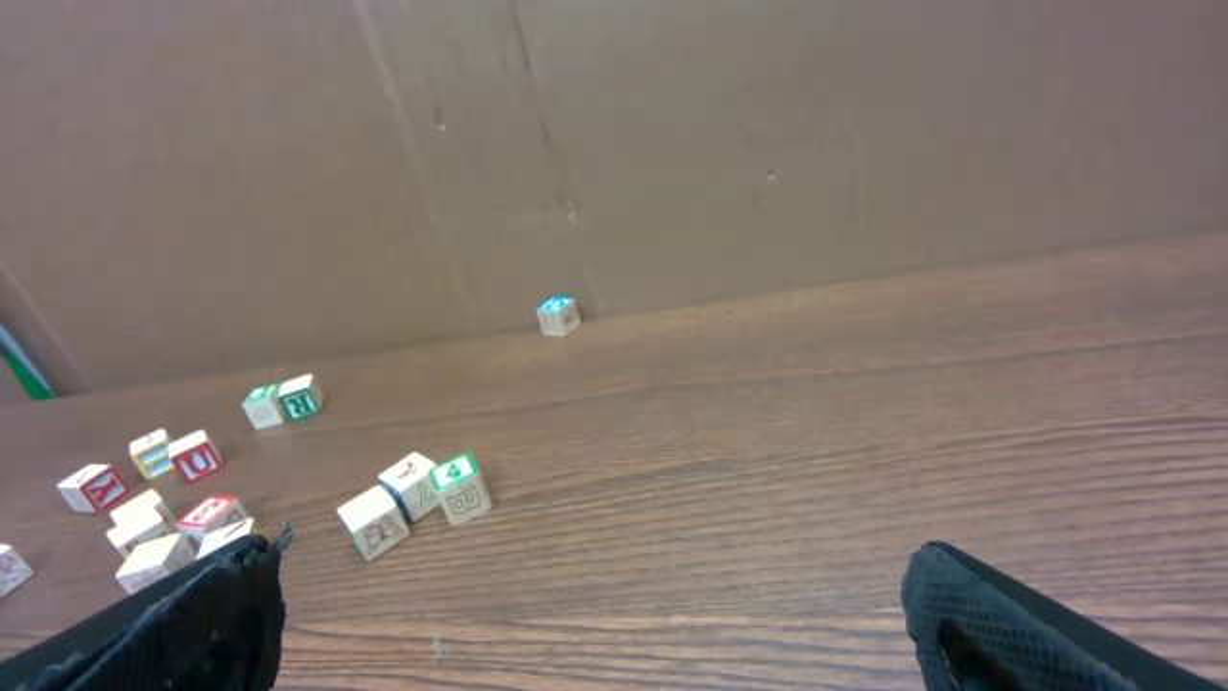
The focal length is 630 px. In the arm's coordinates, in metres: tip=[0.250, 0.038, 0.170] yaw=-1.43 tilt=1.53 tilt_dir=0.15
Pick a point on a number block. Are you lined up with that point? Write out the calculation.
Number block: pixel (457, 482)
Where the gripper would land, going straight down: below the picture
Error right in the picture ≈ -0.136 m
Error up in the picture ≈ 0.243 m
Picture right, in the arm's axes = (cos(yaw), sin(yaw)) = (cos(-1.43), sin(-1.43)) = (0.140, -0.990)
Picture up, in the arm's axes = (-sin(yaw), cos(yaw)) = (0.990, 0.140)
Move = error right × picture right + error up × picture up = -0.136 × (0.140, -0.990) + 0.243 × (0.990, 0.140) = (0.222, 0.169) m
New position = tip + move = (0.250, 0.038) + (0.222, 0.169) = (0.472, 0.207) m
Length of the move = √(0.222² + 0.169²) = 0.279 m
Lined up (within 0.02 m)? 0.279 ≥ 0.02, so no
